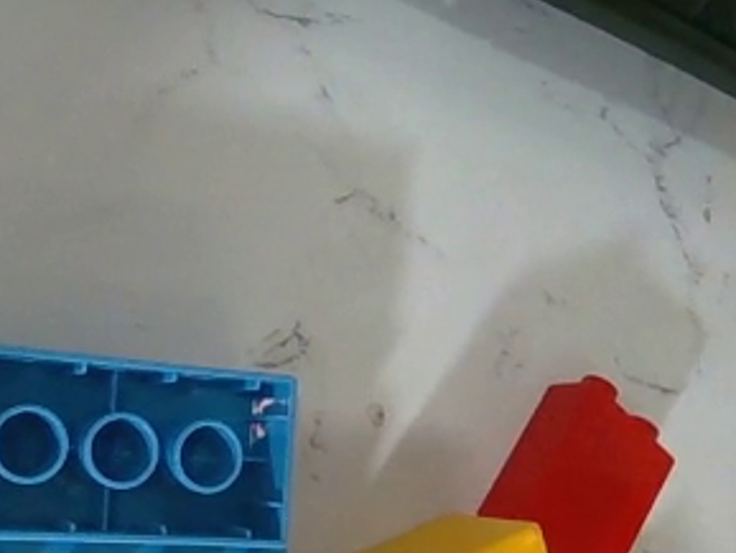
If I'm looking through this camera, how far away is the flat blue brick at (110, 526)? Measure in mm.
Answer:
167 millimetres
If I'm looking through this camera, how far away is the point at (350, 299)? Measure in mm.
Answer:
219 millimetres
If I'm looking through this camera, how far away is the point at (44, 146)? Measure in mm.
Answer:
190 millimetres
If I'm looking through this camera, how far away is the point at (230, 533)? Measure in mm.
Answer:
174 millimetres
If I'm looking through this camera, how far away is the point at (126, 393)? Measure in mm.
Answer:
172 millimetres
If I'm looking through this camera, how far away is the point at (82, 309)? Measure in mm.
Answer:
188 millimetres
